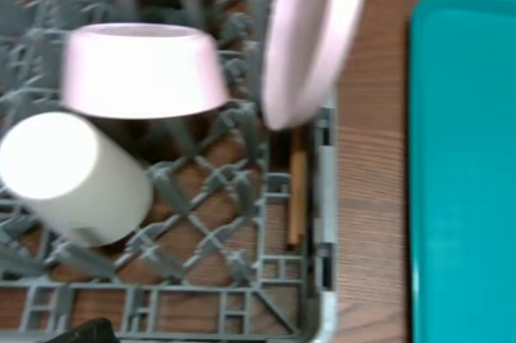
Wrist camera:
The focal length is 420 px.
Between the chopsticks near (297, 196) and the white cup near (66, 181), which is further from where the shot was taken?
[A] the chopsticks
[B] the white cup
A

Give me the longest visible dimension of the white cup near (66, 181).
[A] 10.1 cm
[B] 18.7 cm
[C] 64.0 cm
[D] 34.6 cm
A

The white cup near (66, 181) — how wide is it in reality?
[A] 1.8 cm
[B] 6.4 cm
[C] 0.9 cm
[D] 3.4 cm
B

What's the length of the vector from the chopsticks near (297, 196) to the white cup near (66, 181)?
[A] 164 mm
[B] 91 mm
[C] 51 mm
A

